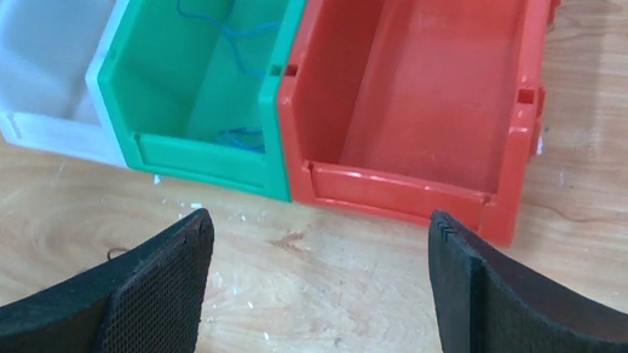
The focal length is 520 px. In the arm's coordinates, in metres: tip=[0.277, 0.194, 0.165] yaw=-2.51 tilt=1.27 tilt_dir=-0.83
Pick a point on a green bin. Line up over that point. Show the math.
Green bin: pixel (199, 51)
Spot straight below the gripper: (420, 294)
Offset right in the image ≈ -0.144 m
Offset up in the image ≈ 0.170 m
Image right, in the arm's axes = (cos(yaw), sin(yaw)) = (cos(-2.51), sin(-2.51)) = (-0.807, -0.590)
Image up, in the arm's axes = (-sin(yaw), cos(yaw)) = (0.590, -0.807)
Move = offset right × image right + offset up × image up = -0.144 × (-0.807, -0.590) + 0.170 × (0.590, -0.807) = (0.217, -0.052) m
New position = tip + move = (0.277, 0.194) + (0.217, -0.052) = (0.494, 0.142) m
Distance to move = √(0.217² + (-0.052)²) = 0.223 m
Lined up to begin with (within 0.02 m)? 0.223 ≥ 0.02, so no
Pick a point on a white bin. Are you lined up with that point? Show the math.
White bin: pixel (46, 39)
Spot straight below the gripper: (420, 294)
Offset right in the image ≈ -0.266 m
Offset up in the image ≈ 0.192 m
Image right, in the arm's axes = (cos(yaw), sin(yaw)) = (cos(-2.51), sin(-2.51)) = (-0.807, -0.590)
Image up, in the arm's axes = (-sin(yaw), cos(yaw)) = (0.590, -0.807)
Move = offset right × image right + offset up × image up = -0.266 × (-0.807, -0.590) + 0.192 × (0.590, -0.807) = (0.328, 0.002) m
New position = tip + move = (0.277, 0.194) + (0.328, 0.002) = (0.605, 0.196) m
Distance to move = √(0.328² + 0.002²) = 0.328 m
Lined up (within 0.02 m)? 0.328 ≥ 0.02, so no
